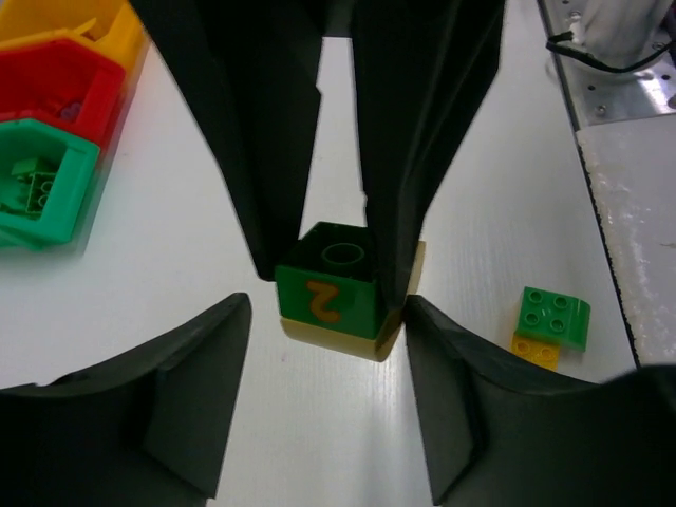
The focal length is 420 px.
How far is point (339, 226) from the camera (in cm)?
12.6
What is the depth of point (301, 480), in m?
0.296
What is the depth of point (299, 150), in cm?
11.9
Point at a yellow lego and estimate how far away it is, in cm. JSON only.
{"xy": [543, 354], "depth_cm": 28.0}
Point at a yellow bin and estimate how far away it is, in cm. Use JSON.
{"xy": [107, 26], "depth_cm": 57.6}
